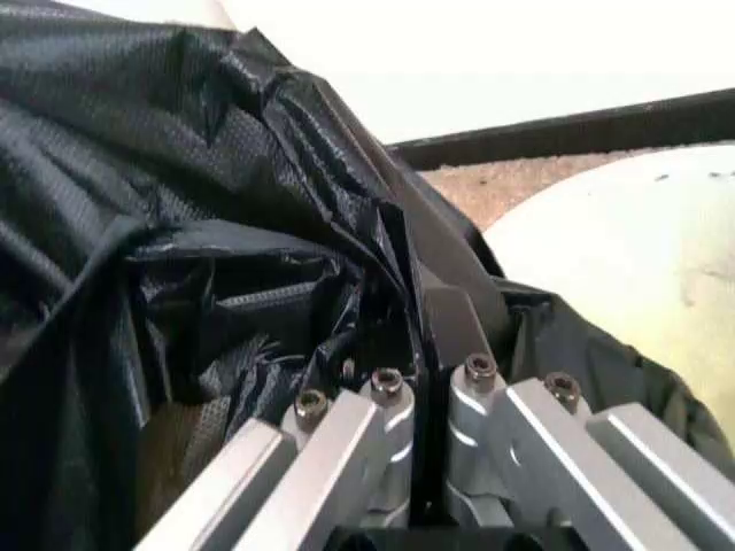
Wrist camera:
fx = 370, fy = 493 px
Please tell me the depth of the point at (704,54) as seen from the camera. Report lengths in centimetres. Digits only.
38.0

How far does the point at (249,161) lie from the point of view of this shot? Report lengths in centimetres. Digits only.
12.7

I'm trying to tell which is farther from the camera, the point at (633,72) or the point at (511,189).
point at (511,189)

